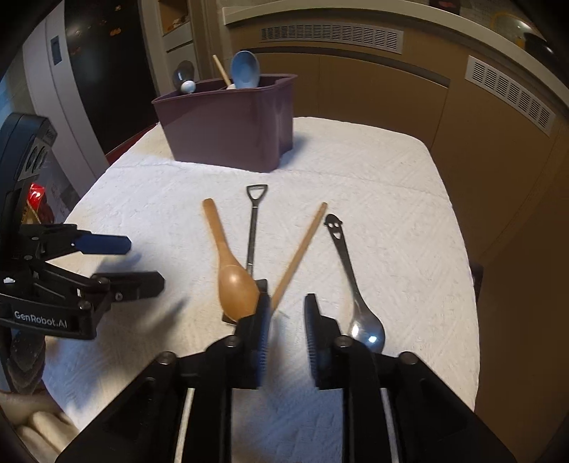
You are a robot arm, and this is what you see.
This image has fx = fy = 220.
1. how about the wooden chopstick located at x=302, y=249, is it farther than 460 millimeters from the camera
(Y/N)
N.
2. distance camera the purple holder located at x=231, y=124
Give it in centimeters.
21.5 centimeters.
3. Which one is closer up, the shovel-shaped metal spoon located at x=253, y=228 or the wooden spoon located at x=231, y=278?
The wooden spoon.
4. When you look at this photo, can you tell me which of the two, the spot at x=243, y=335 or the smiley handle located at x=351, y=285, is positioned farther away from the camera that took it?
The smiley handle located at x=351, y=285.
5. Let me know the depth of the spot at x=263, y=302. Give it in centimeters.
11.5 centimeters.
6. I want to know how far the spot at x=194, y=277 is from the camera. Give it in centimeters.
17.6 centimeters.
